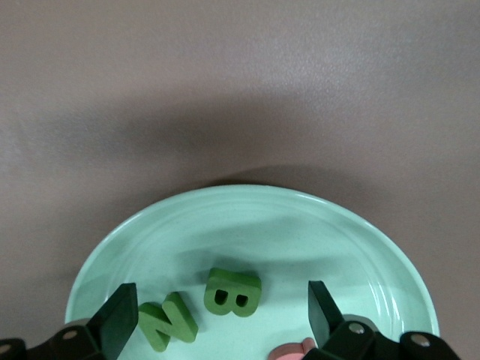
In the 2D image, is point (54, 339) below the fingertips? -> Yes.
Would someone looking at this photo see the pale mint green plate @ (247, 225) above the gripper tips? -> Yes.
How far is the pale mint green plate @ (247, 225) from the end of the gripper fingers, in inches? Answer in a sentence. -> The pale mint green plate @ (247, 225) is located 1.5 inches from the end effector's fingertips.
